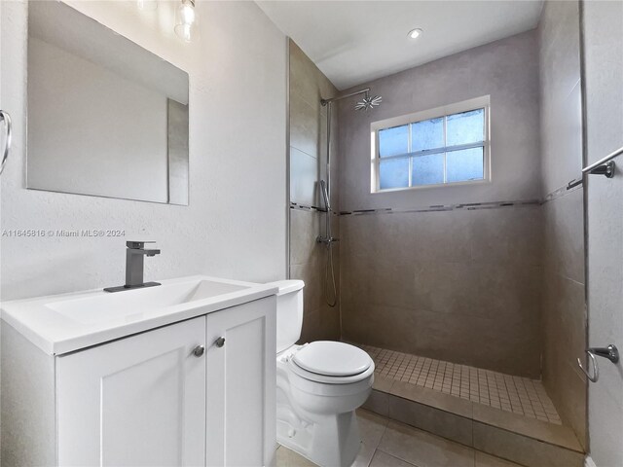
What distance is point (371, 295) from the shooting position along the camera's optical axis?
241 cm

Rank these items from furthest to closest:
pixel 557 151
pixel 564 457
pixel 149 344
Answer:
pixel 557 151, pixel 564 457, pixel 149 344

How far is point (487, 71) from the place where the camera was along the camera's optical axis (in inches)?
78.8

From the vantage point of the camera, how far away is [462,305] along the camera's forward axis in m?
2.07

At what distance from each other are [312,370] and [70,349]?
949mm

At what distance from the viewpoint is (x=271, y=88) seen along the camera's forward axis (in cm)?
178

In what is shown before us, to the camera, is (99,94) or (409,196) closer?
(99,94)

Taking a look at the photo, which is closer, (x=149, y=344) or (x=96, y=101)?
(x=149, y=344)

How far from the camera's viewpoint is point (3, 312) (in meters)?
0.68

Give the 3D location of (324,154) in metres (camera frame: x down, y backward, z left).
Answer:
(-0.68, -2.35, -0.11)

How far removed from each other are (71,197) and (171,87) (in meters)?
0.63

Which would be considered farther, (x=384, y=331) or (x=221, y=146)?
(x=384, y=331)

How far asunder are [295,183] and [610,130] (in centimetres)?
156

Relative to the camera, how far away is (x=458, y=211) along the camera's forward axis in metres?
2.09

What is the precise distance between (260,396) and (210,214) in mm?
847

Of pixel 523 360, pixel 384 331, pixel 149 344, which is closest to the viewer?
pixel 149 344

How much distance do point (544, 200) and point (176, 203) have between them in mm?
2180

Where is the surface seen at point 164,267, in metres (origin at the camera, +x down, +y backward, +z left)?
(0.14, -1.15, 0.62)

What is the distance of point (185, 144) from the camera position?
4.06 ft

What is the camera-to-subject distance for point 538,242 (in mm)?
1855

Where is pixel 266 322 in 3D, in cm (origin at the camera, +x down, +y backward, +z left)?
(30, -91, 15)

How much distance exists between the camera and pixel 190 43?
1.28m

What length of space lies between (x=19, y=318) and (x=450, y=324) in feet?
7.68
